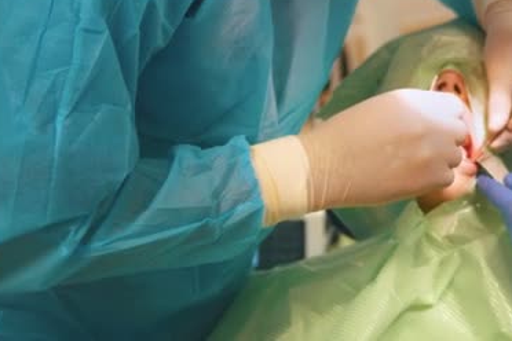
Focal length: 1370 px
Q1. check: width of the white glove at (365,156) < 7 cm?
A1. no

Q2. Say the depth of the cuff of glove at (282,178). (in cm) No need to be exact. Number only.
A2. 115

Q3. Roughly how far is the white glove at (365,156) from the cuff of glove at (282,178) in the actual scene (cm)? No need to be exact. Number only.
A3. 8

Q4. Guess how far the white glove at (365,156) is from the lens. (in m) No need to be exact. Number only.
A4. 1.19

